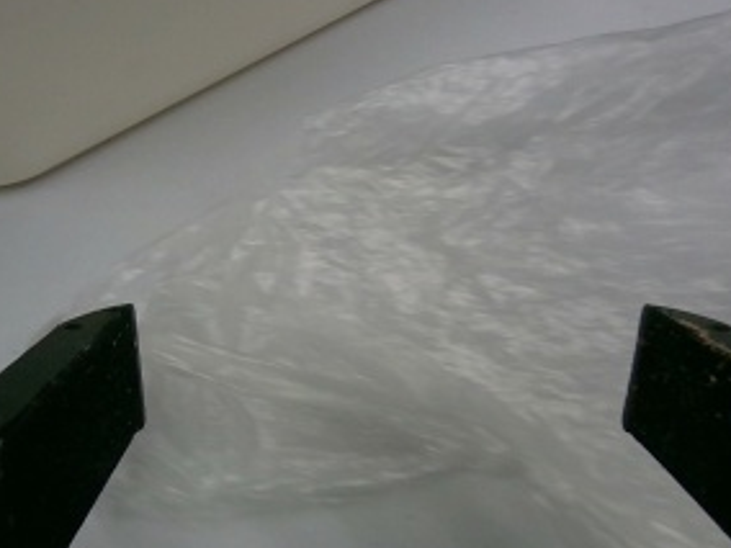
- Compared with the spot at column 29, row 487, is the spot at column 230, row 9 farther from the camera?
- yes
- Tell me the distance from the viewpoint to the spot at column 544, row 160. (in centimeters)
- around 19.1 cm
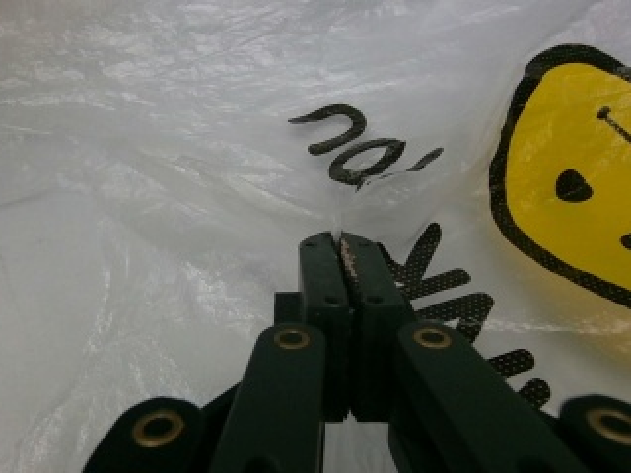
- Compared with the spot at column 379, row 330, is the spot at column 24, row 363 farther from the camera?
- yes
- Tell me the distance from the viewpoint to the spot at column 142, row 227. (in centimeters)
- around 15.8 cm
